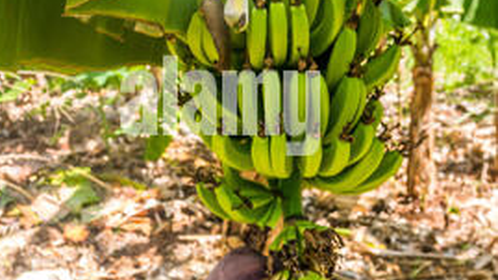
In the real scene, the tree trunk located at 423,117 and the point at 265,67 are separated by 2.79 metres, point to point.
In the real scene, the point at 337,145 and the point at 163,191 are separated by 2.72 metres, point to point.
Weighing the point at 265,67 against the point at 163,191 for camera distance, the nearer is the point at 265,67.
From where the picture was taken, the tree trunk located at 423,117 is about 3.93 metres away.
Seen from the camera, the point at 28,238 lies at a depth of 3.55 metres.
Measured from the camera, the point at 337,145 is 1.37 metres away.
